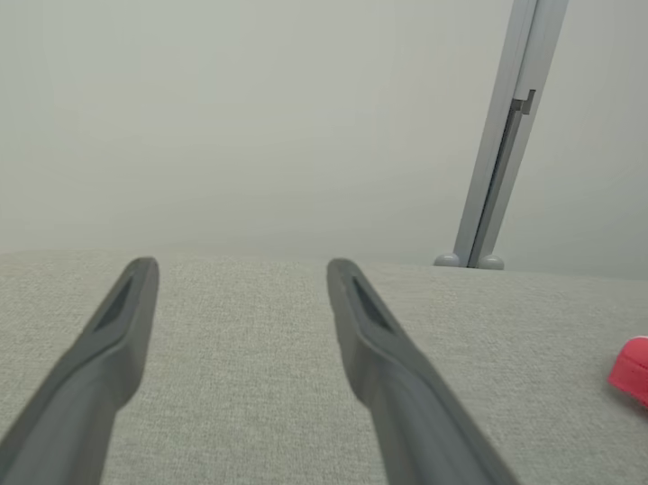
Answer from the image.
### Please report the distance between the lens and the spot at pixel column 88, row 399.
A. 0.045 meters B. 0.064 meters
B.

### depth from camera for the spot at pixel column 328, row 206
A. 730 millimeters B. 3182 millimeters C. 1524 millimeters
A.

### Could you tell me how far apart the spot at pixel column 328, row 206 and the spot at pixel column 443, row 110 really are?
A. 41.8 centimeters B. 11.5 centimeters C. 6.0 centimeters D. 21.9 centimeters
D.

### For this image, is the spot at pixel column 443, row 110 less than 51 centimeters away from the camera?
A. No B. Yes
A.

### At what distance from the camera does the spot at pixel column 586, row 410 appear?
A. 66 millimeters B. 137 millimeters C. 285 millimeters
C.

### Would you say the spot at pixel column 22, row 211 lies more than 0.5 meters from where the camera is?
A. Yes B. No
A.

